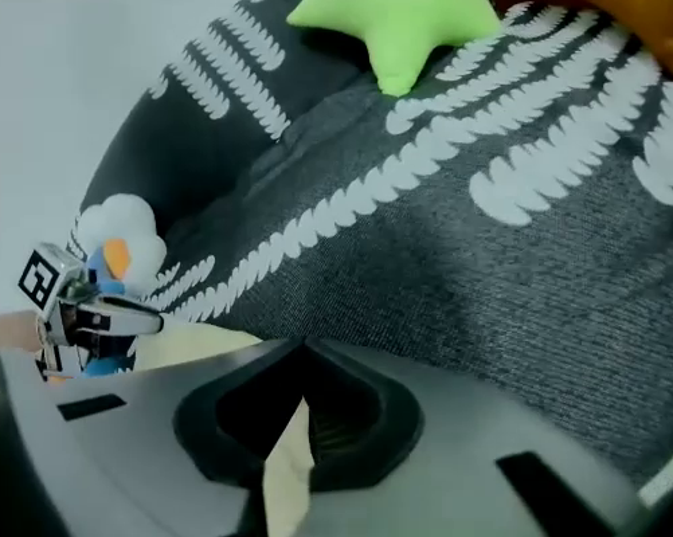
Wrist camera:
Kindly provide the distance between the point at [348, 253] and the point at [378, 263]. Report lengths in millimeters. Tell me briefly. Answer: The 3D distance between the point at [348, 253] and the point at [378, 263] comes to 24 mm.
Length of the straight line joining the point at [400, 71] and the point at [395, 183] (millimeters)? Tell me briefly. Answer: The 3D distance between the point at [400, 71] and the point at [395, 183] comes to 206 mm.
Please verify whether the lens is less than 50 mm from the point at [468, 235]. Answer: No
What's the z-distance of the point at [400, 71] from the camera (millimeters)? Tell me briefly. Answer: In camera coordinates, the point at [400, 71] has a depth of 197 mm.
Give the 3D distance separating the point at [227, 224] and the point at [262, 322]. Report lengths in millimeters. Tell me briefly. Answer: The point at [227, 224] and the point at [262, 322] sit about 219 mm from each other.
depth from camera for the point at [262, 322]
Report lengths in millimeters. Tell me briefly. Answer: The range from the camera to the point at [262, 322] is 162 mm.
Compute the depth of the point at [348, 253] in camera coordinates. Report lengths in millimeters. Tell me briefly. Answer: Relative to the camera, the point at [348, 253] sits at a depth of 146 mm.
